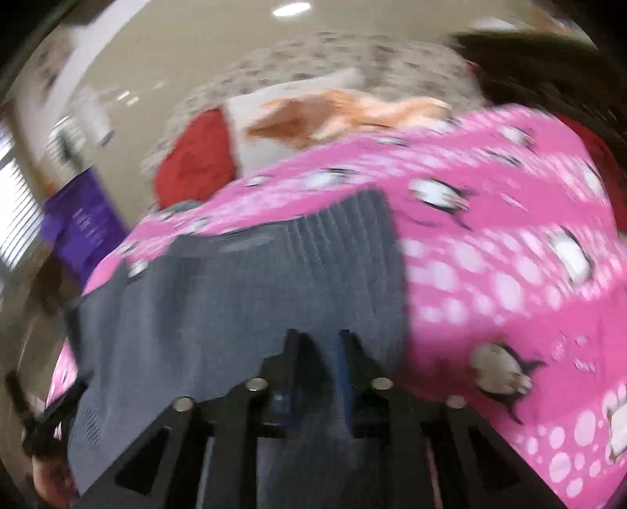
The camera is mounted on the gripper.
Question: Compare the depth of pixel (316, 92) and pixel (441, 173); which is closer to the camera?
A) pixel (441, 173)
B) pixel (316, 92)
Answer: A

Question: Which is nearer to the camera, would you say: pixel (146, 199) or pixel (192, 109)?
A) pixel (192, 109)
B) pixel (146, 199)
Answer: A

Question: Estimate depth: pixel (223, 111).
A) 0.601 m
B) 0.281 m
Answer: A

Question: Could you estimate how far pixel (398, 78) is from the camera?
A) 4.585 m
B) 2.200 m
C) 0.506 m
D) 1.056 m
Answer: C

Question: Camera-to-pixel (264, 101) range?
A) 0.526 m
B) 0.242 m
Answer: A

